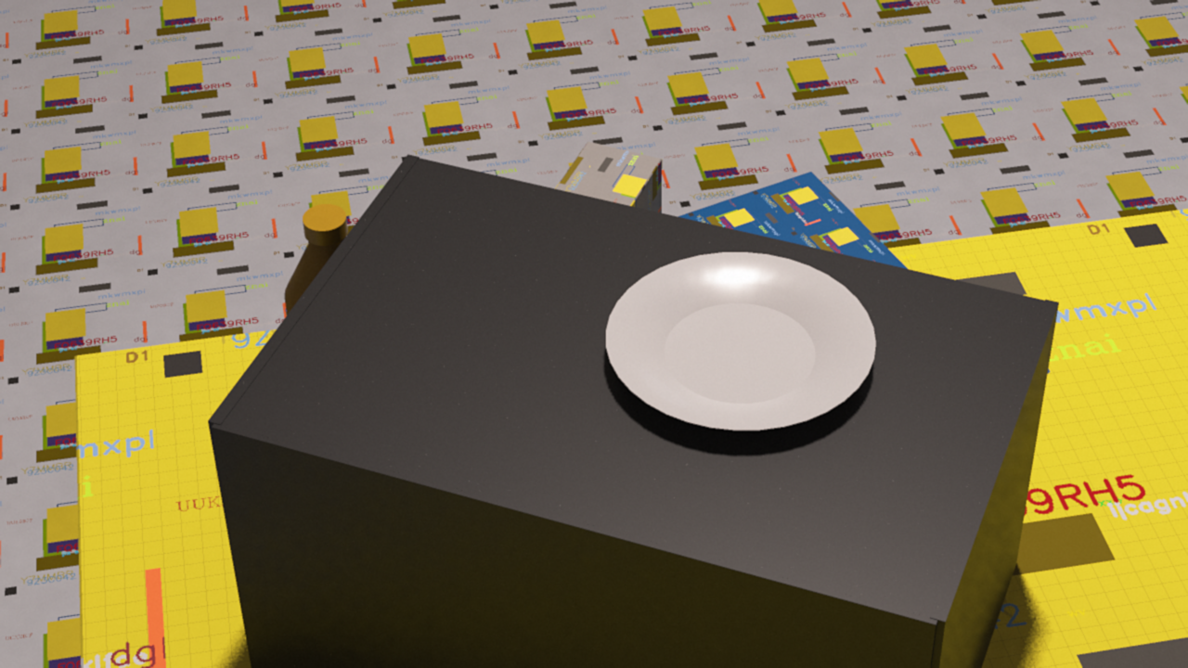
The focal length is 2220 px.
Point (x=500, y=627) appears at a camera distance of 1.36 m.
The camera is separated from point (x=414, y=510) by 1.32 m.
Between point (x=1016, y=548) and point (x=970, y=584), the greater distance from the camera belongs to point (x=1016, y=548).
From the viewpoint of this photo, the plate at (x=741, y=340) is 1.39 m away.
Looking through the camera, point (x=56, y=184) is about 3.10 m away.
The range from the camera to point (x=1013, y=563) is 1.56 m.
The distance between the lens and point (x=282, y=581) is 1.41 m.
